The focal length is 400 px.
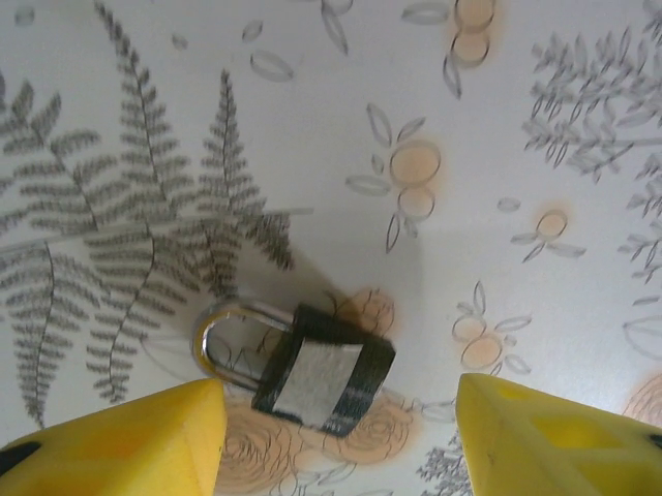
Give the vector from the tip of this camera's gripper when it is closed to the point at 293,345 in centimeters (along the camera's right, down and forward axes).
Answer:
(-1.2, -1.0, 0.9)

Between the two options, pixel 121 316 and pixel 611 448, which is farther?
pixel 121 316

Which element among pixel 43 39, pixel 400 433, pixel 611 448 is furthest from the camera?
pixel 400 433

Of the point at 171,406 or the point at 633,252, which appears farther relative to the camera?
the point at 633,252

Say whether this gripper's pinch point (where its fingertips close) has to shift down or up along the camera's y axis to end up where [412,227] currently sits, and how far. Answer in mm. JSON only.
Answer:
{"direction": "up", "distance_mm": 40}

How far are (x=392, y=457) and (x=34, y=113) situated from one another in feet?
0.451

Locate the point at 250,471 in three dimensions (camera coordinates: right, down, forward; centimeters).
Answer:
(-2.7, 7.1, 12.7)

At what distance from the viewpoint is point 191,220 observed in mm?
100

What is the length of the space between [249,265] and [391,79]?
58 mm

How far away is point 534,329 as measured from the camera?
120 millimetres

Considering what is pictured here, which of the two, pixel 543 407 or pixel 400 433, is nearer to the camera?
pixel 543 407

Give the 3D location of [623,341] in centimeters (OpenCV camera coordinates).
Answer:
(9.0, 2.9, 12.5)

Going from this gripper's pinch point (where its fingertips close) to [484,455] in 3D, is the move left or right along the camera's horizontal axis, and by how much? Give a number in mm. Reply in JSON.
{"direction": "right", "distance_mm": 28}

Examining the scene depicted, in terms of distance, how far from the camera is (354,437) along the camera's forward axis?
0.415ft

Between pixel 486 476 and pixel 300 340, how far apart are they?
5.0 cm

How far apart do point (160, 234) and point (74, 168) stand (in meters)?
0.024

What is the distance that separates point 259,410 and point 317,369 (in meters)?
0.020

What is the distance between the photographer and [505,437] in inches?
2.72

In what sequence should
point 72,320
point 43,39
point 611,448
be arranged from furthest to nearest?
point 72,320
point 43,39
point 611,448

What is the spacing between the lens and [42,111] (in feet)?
0.294

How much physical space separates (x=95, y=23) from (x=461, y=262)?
0.341 ft

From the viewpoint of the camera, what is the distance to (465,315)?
0.382 feet

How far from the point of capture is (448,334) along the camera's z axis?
118 millimetres

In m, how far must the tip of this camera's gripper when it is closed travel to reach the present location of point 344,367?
0.012

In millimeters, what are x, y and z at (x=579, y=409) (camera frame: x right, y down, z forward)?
(44, 29, 71)

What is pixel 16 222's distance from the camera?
9.7 cm

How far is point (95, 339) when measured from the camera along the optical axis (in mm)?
108
